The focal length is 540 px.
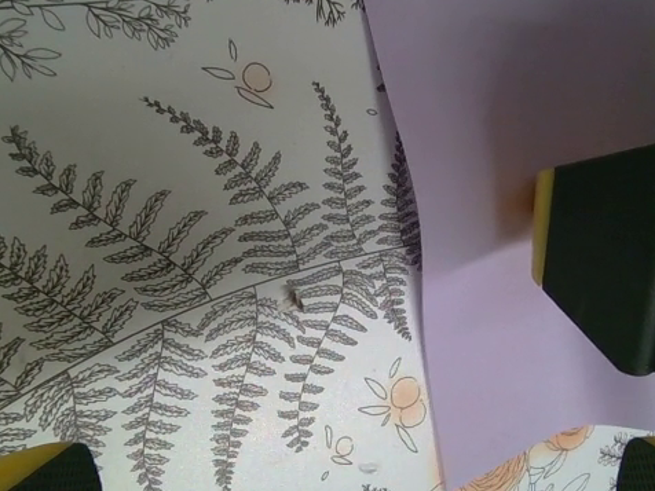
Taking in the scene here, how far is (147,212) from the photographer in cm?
12.8

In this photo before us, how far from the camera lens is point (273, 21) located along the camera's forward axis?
13.8 centimetres

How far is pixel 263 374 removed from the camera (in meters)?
0.143

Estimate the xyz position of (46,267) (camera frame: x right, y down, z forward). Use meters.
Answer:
(-0.062, 0.005, 0.120)

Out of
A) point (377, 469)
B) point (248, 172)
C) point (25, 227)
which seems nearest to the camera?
point (25, 227)

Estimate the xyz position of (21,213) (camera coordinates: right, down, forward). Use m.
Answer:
(-0.066, -0.007, 0.117)

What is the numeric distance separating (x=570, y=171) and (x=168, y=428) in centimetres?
12.2

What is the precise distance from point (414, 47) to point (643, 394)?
16.5 centimetres

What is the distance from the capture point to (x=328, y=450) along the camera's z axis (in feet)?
0.500

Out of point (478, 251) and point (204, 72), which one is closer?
point (204, 72)

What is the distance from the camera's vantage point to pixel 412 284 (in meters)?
0.161

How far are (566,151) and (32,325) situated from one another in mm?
170

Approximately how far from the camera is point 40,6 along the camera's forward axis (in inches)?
4.60

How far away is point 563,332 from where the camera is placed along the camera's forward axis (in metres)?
0.190

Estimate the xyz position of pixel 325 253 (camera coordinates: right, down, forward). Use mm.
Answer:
(0, 2, 148)

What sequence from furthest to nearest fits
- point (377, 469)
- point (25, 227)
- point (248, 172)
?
point (377, 469) > point (248, 172) > point (25, 227)

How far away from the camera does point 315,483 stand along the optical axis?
0.151m

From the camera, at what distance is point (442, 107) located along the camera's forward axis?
0.162m

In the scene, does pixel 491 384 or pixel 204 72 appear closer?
pixel 204 72

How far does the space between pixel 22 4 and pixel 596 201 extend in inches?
5.44

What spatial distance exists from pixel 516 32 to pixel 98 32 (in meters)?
0.125

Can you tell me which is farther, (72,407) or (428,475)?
(428,475)

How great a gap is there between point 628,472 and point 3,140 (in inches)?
5.38
